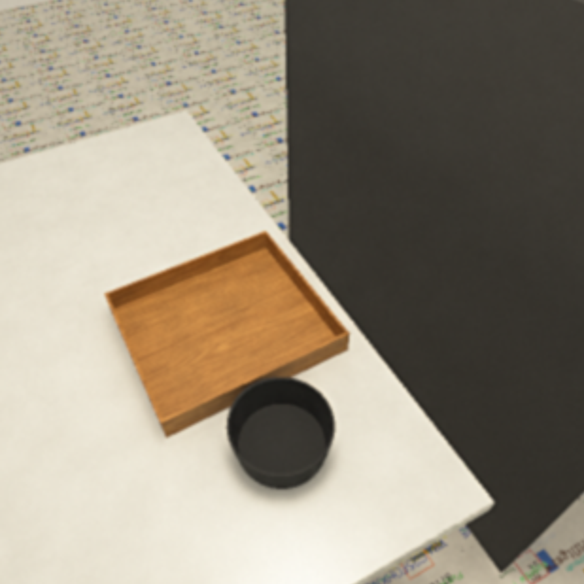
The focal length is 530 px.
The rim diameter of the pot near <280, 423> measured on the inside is 141mm.
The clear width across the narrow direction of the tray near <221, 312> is 275mm.
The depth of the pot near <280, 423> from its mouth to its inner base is 58mm.
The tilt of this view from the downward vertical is 42 degrees.
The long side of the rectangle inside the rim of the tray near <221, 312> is 311mm.
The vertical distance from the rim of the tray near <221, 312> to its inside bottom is 41mm.
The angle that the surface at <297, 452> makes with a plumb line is 90 degrees.
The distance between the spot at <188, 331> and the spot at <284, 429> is 247mm.
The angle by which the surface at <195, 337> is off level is 0 degrees.
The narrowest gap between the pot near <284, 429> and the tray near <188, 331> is 18mm.
